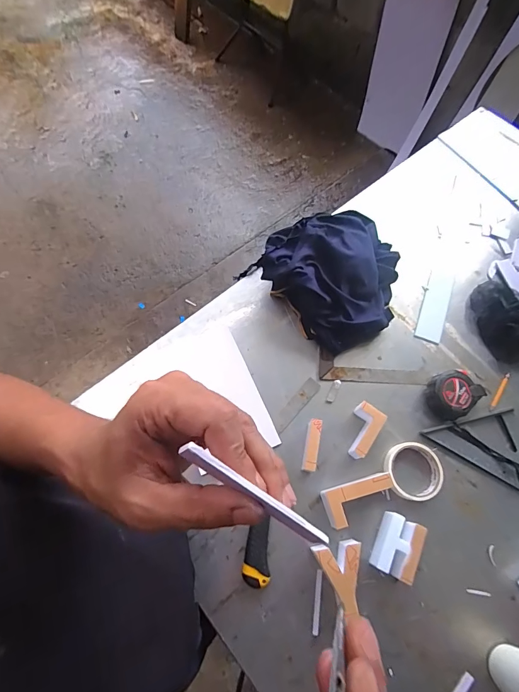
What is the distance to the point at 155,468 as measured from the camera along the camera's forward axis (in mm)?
187

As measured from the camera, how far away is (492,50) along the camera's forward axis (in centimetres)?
136.4

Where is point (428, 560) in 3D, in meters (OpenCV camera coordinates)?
(0.266, 0.338, 0.567)

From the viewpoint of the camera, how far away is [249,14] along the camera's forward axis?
2.00 metres

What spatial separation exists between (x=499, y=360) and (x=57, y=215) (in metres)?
1.93

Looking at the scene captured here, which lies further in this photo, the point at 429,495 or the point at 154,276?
the point at 154,276

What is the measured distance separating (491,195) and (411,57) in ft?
4.08

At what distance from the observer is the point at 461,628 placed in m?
0.54

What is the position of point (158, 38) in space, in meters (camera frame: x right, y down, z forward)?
(-0.625, -1.899, 2.229)

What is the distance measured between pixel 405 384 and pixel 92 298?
1363 mm

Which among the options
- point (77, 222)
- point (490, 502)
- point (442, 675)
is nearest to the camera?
point (442, 675)

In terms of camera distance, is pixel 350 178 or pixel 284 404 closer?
pixel 284 404

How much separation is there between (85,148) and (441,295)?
6.614ft

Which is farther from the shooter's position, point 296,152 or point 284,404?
point 296,152

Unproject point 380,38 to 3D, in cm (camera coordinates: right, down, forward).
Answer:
(56.5, -143.3, 167.8)

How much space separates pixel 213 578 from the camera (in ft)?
1.81

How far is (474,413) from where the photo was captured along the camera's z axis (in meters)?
0.65

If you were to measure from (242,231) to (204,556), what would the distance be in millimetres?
1438

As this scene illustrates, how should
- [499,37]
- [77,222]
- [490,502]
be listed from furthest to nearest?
[77,222] → [499,37] → [490,502]

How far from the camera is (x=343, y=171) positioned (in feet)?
6.01

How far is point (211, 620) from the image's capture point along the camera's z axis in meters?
0.53

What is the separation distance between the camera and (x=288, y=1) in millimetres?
1626

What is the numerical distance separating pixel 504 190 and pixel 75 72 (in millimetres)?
2503
